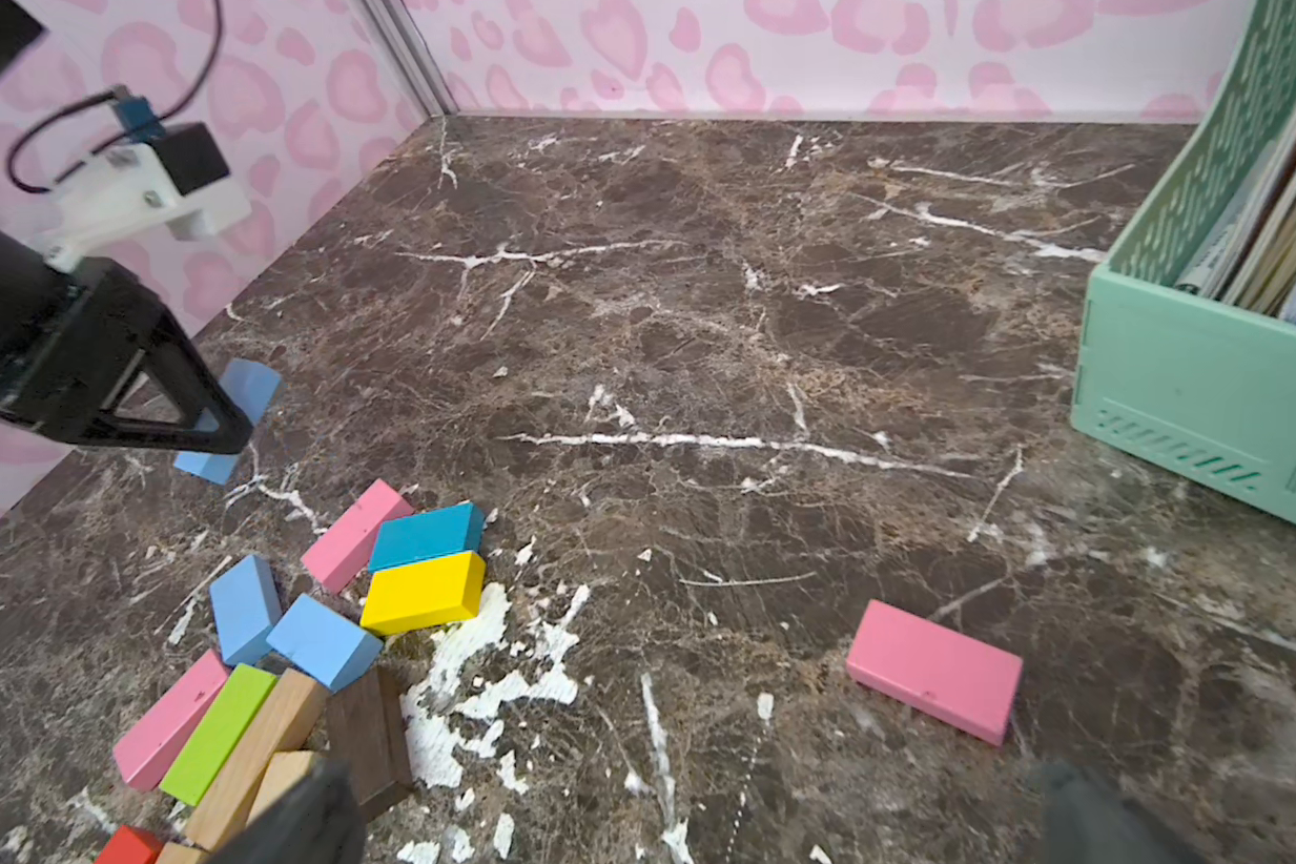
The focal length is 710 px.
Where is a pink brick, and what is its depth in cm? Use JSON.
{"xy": [153, 740], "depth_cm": 36.3}
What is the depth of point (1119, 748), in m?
0.252
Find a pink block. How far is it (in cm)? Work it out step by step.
Position in the image: (939, 670)
Opposite edges: (920, 710), (952, 631)
Span in the image = sqrt((952 - 920)**2 + (710 - 631)**2) = 85 px
Real span ~ 3.1 cm
Depth = focal length * real span / span in the image = 710 * 3.1 / 85 = 25.9 cm
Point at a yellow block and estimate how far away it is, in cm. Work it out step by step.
Position in the image: (420, 595)
Opposite edges: (364, 607), (483, 582)
Span in the image = sqrt((483 - 364)**2 + (607 - 582)**2) = 122 px
Real span ~ 6.6 cm
Depth = focal length * real span / span in the image = 710 * 6.6 / 122 = 38.4 cm
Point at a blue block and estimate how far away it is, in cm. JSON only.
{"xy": [329, 648], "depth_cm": 36.6}
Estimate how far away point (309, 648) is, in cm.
37.0
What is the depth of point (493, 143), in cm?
72.0
